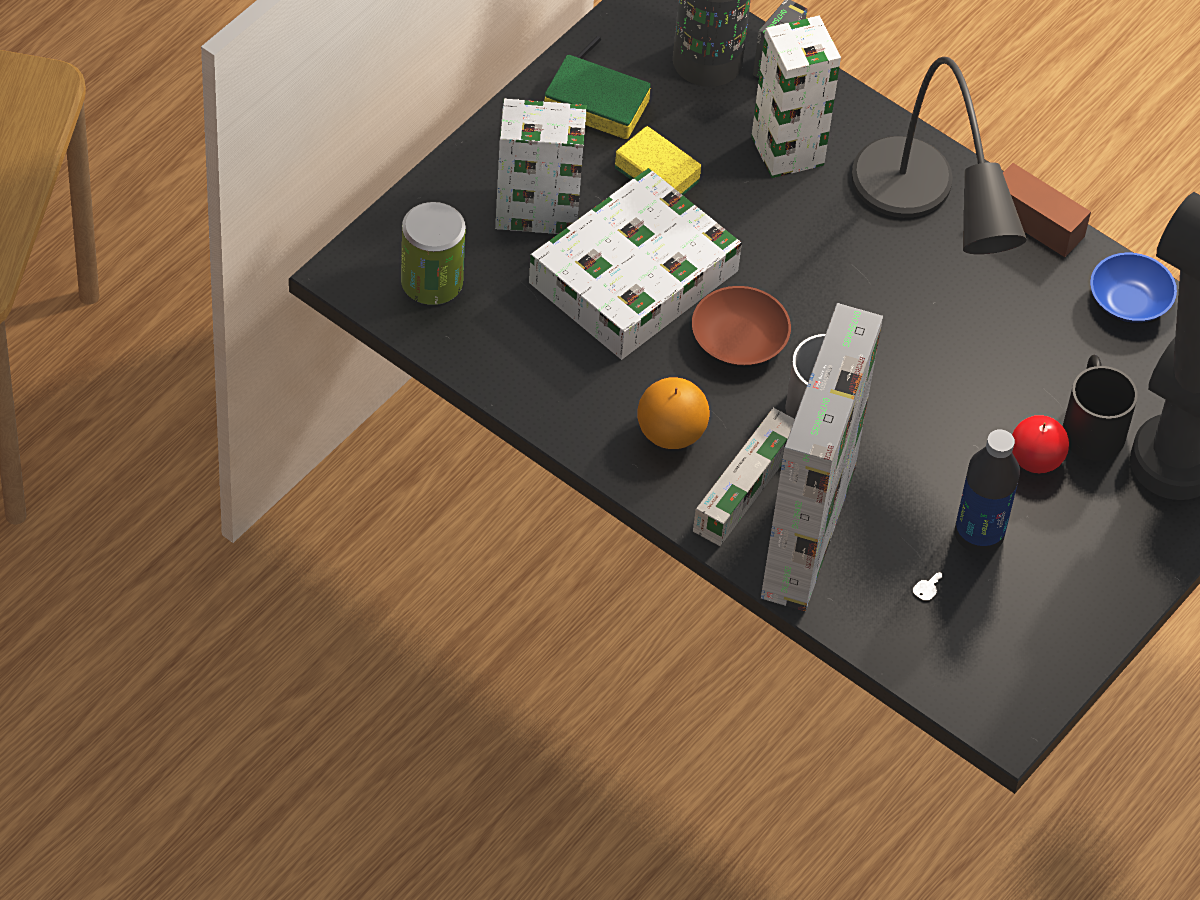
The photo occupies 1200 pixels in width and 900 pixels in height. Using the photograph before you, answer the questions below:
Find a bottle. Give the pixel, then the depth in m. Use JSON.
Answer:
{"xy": [988, 495], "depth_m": 4.389}

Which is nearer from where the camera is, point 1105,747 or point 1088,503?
point 1088,503

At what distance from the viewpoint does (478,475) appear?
529.5 cm

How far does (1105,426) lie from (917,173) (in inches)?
17.98

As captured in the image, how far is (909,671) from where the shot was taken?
4381 millimetres

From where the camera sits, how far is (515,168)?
15.178 ft

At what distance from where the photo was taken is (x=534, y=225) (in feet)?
15.453

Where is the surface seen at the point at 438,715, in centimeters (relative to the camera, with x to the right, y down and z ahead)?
(-20.9, 34.4, 506.8)

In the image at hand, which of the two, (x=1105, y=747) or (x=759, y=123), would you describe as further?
(x=1105, y=747)

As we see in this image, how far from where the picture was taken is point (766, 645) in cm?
515.9

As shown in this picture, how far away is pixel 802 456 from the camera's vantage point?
4194 mm

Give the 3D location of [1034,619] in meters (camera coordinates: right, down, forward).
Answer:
(0.492, 0.192, 4.431)

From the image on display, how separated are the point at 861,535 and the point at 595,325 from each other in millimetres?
411

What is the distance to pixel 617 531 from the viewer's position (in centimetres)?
525.3

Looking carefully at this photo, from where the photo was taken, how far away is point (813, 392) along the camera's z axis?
423.6 cm

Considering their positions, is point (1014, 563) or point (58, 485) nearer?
point (1014, 563)

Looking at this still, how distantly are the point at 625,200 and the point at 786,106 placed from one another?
0.732ft

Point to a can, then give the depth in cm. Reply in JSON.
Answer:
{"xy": [432, 253], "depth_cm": 456.4}

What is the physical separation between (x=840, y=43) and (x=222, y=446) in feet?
4.174
